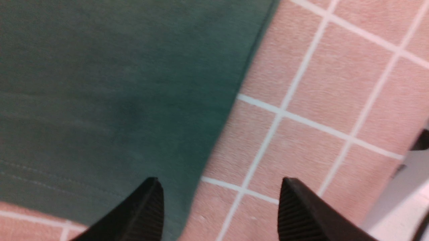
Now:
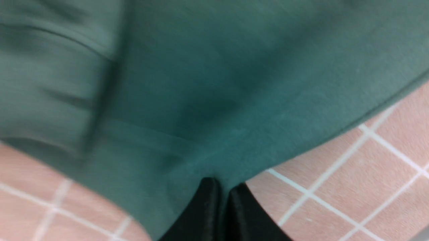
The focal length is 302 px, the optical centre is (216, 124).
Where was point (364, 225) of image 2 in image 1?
hidden
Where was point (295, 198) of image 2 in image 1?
[231, 199]
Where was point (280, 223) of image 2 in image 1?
[223, 230]
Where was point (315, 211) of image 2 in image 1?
[257, 206]
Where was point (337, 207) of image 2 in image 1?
[277, 197]
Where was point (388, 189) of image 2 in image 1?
[323, 166]
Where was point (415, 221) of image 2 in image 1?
[364, 193]
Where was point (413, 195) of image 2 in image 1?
[351, 166]
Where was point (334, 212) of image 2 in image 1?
[277, 203]
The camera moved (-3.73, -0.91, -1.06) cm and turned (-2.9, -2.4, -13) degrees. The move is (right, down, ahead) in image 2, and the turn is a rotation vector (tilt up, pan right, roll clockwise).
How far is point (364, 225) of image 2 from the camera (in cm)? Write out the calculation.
Match in image 1: hidden, so can't triangulate
Depth ≈ 17.7 cm
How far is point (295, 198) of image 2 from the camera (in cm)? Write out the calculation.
Match in image 1: (231, 199)
Lens distortion: small
With the camera's turn undone = (231, 199) rotated by (2.9, 2.4, 13) degrees = (228, 186)
Disparity in x = 228 - 295 = -67 px
Pixels from centre = 228 - 216 = 12 px
Depth = (focal length × move right - pixels from centre × move ahead) / disparity = (302 × (-3.73) - 12 × (-1.06)) / (-67) = (-1126.46 - (-12.72)) / (-67) = -1113.74 / (-67) = 16.6 cm
